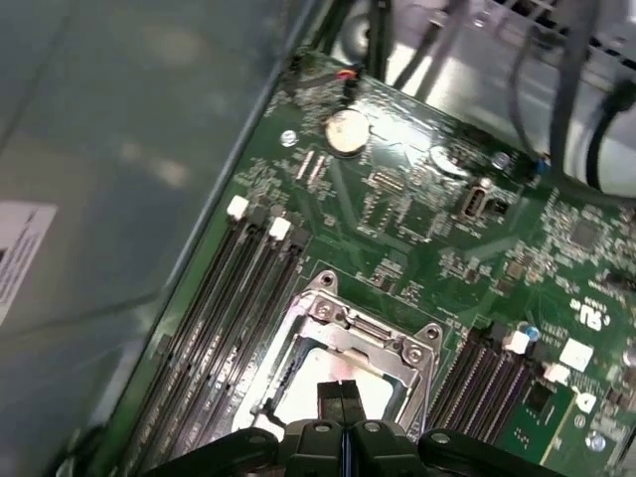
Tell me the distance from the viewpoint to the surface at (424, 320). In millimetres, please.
186 millimetres
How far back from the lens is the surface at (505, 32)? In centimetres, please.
20 centimetres
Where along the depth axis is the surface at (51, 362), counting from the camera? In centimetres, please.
12 centimetres
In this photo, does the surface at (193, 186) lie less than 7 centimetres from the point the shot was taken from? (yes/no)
no
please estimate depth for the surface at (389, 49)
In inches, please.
8 inches
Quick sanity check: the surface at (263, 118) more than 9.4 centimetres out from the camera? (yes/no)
yes
